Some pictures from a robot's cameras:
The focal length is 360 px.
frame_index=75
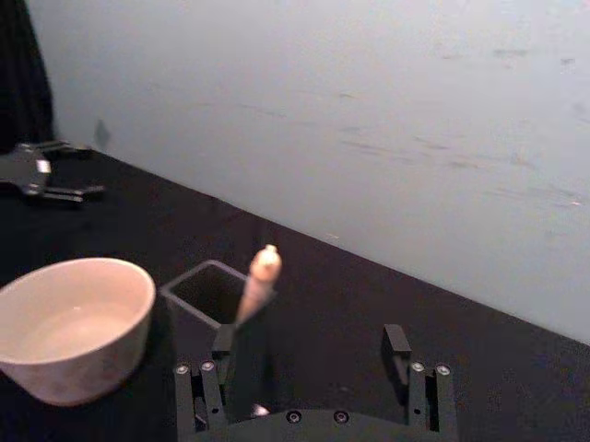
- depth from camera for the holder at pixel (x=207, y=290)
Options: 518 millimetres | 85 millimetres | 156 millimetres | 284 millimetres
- 284 millimetres
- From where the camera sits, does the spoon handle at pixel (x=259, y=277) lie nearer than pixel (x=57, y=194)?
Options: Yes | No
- Yes
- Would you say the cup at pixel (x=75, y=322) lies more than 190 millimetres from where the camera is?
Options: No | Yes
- Yes
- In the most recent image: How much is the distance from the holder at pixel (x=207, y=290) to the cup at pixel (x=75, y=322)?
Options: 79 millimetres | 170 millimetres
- 170 millimetres
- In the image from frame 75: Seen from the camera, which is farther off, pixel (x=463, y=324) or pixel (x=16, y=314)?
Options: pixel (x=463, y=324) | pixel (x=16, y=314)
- pixel (x=463, y=324)
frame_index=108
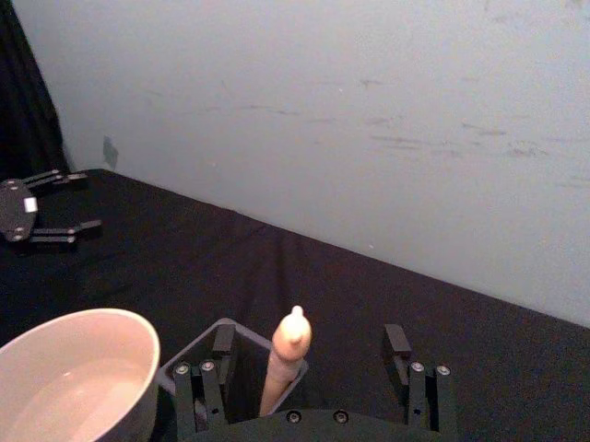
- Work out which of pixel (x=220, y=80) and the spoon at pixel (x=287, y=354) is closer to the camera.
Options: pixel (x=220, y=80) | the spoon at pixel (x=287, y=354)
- the spoon at pixel (x=287, y=354)
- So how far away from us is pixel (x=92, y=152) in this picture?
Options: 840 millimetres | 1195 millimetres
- 840 millimetres
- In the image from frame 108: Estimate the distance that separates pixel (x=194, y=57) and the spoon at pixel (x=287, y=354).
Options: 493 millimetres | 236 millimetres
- 493 millimetres
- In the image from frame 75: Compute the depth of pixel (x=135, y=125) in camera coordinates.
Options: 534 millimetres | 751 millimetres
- 751 millimetres
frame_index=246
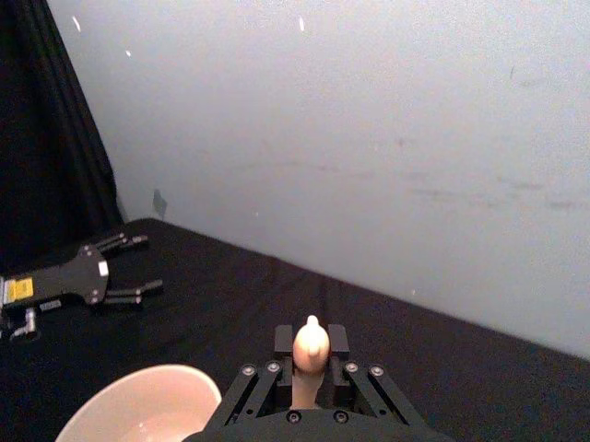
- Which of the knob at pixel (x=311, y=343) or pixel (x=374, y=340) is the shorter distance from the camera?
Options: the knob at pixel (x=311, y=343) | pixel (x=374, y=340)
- the knob at pixel (x=311, y=343)
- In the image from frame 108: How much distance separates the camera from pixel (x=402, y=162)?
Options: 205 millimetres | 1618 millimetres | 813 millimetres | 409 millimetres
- 409 millimetres
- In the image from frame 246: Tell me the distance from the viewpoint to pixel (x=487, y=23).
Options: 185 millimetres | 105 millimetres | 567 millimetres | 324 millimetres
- 324 millimetres
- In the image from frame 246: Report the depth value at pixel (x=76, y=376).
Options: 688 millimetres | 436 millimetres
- 436 millimetres
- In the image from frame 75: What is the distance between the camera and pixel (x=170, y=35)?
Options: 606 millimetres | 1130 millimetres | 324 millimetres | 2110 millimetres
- 606 millimetres
